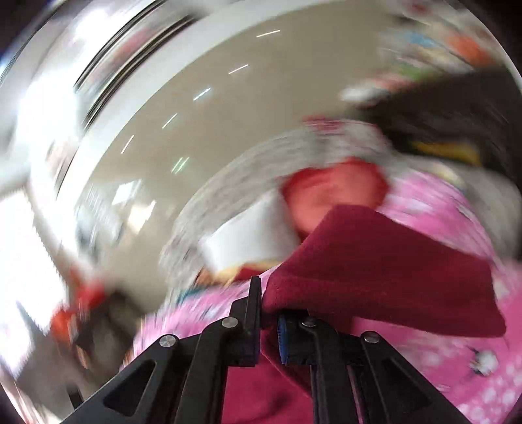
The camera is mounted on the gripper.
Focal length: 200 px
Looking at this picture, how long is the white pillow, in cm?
40.9

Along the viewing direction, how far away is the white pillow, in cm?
75.2

